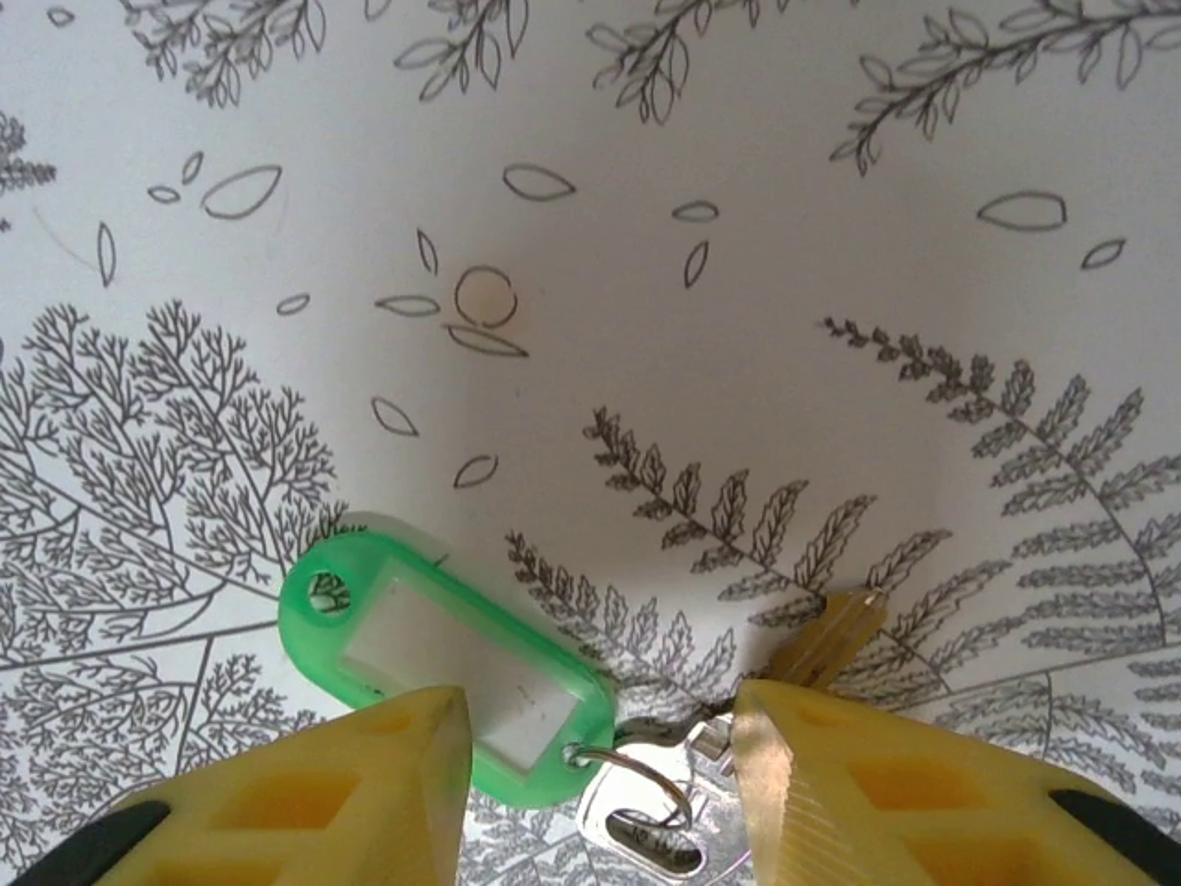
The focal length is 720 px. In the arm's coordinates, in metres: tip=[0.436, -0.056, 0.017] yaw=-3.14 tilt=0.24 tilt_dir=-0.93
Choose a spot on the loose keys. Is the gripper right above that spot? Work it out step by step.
Loose keys: at (646, 831)
Where the gripper would land: (608, 700)
Offset right in the picture ≈ 0.005 m
Offset up in the picture ≈ -0.022 m
Picture right, in the arm's axes = (cos(yaw), sin(yaw)) = (cos(-3.14), sin(-3.14)) = (-1.000, -0.002)
Picture up, in the arm's axes = (-sin(yaw), cos(yaw)) = (0.002, -1.000)
Move = offset right × picture right + offset up × picture up = 0.005 × (-1.000, -0.002) + (-0.022) × (0.002, -1.000) = (-0.005, 0.022) m
Target = tip + move = (0.436, -0.056) + (-0.005, 0.022) = (0.431, -0.034) m
Distance to move = √((-0.005)² + 0.022²) = 0.023 m
Lined up (within 0.02 m)? 0.023 ≥ 0.02, so no
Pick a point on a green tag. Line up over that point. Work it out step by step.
Green tag: at (443, 646)
Where the gripper would land: (608, 700)
Offset right in the picture ≈ -0.023 m
Offset up in the picture ≈ 0.006 m
Picture right, in the arm's axes = (cos(yaw), sin(yaw)) = (cos(-3.14), sin(-3.14)) = (-1.000, -0.002)
Picture up, in the arm's axes = (-sin(yaw), cos(yaw)) = (0.002, -1.000)
Move = offset right × picture right + offset up × picture up = -0.023 × (-1.000, -0.002) + 0.006 × (0.002, -1.000) = (0.023, -0.006) m
Target = tip + move = (0.436, -0.056) + (0.023, -0.006) = (0.459, -0.062) m
Distance to move = √(0.023² + (-0.006)²) = 0.024 m
Lined up to begin with (within 0.02 m)? 0.024 ≥ 0.02, so no
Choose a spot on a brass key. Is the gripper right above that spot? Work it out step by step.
Brass key: at (827, 632)
Where the gripper would land: (608, 700)
Offset right in the picture ≈ 0.028 m
Offset up in the picture ≈ 0.012 m
Picture right, in the arm's axes = (cos(yaw), sin(yaw)) = (cos(-3.14), sin(-3.14)) = (-1.000, -0.002)
Picture up, in the arm's axes = (-sin(yaw), cos(yaw)) = (0.002, -1.000)
Move = offset right × picture right + offset up × picture up = 0.028 × (-1.000, -0.002) + 0.012 × (0.002, -1.000) = (-0.028, -0.012) m
Target = tip + move = (0.436, -0.056) + (-0.028, -0.012) = (0.408, -0.068) m
Distance to move = √((-0.028)² + (-0.012)²) = 0.030 m
Lined up (within 0.02 m)? 0.030 ≥ 0.02, so no
